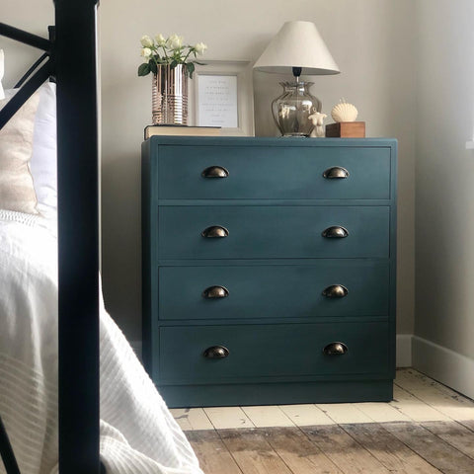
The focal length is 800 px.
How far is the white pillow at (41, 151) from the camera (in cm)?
231.2
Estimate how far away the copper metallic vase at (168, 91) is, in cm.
282.4
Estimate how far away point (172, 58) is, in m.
2.834
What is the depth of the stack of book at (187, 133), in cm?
271.3
